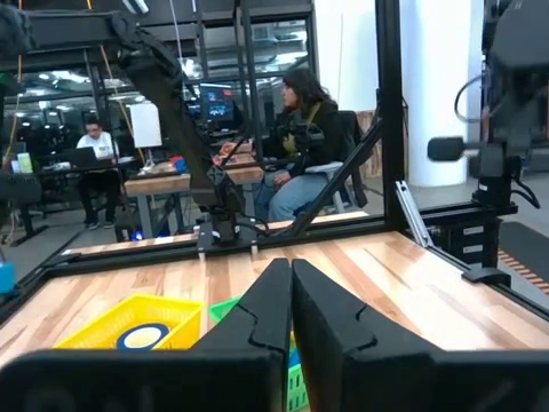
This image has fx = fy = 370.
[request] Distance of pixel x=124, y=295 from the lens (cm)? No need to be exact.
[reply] Approx. 61 cm.
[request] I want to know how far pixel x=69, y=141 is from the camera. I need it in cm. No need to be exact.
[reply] Approx. 395 cm.
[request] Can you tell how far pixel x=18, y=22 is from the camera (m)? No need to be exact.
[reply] Approx. 0.40 m.
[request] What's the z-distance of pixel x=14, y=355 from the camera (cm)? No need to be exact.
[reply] Approx. 46 cm.
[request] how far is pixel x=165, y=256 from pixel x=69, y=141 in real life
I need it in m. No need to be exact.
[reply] Approx. 3.88 m.
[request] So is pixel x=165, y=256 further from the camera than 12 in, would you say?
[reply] Yes.
